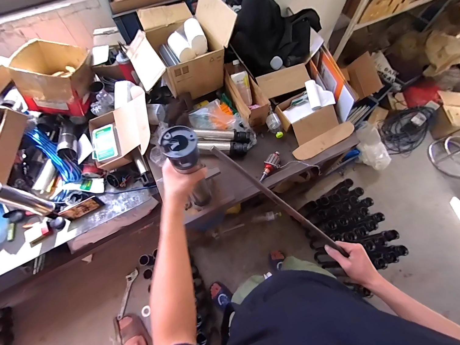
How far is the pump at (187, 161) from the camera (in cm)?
55.1
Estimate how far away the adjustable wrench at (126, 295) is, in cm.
131.4
